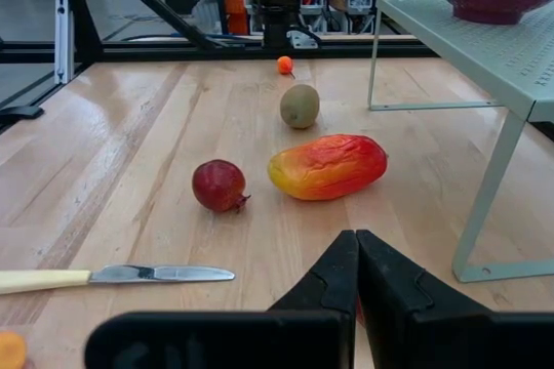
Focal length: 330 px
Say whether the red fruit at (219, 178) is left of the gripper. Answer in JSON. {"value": true}
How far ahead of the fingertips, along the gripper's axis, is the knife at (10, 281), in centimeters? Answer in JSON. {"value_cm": 10.8}
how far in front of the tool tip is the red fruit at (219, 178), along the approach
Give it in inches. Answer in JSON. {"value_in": 7.4}
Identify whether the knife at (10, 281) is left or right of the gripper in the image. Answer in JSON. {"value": "left"}
